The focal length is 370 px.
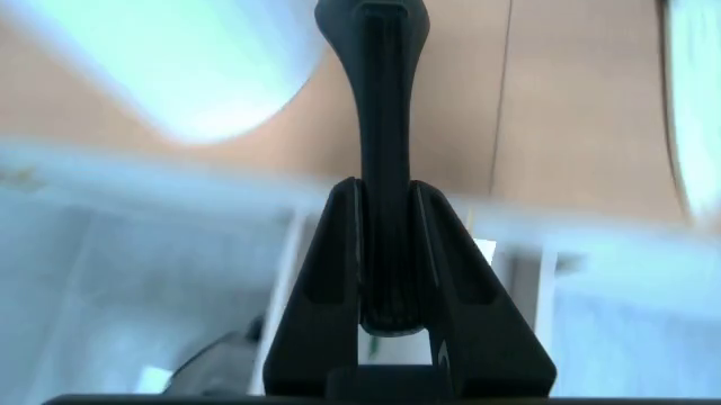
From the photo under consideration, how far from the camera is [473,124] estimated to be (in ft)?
0.786

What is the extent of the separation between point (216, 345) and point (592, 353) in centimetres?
93.9

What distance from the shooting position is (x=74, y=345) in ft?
3.690

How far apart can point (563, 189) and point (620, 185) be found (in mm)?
31

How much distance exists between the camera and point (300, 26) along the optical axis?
239 mm

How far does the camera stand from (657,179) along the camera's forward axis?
0.215 m

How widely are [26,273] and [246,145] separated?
113.1cm

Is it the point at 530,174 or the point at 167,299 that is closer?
the point at 530,174

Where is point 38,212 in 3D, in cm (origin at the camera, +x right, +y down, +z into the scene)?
(-87.7, 2.6, 99.7)

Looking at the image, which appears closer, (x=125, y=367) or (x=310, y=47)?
(x=310, y=47)

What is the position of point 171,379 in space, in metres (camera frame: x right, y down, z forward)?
(-0.526, 0.498, 1.024)

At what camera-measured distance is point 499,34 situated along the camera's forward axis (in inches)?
10.00

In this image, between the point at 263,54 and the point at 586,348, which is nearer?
the point at 263,54

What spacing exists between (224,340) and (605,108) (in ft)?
3.464

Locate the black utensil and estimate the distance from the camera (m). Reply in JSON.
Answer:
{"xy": [377, 134], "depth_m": 0.121}

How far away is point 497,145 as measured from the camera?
0.234 meters

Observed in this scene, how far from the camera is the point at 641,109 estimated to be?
222 mm

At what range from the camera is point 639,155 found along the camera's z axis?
0.713 ft
